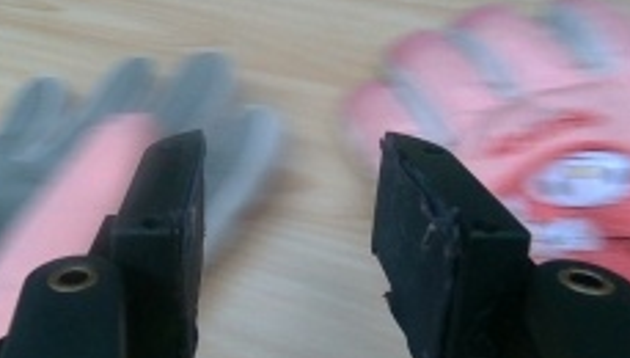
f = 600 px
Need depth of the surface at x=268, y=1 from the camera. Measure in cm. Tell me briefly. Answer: I'd estimate 29.8 centimeters.
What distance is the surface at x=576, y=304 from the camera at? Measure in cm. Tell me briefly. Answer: Roughly 7.0 centimeters.
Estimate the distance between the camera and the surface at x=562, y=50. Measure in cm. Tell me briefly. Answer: Close to 21.3 centimeters.
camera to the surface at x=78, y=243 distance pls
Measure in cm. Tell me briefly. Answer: Close to 16.7 centimeters.
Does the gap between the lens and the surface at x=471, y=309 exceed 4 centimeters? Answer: yes
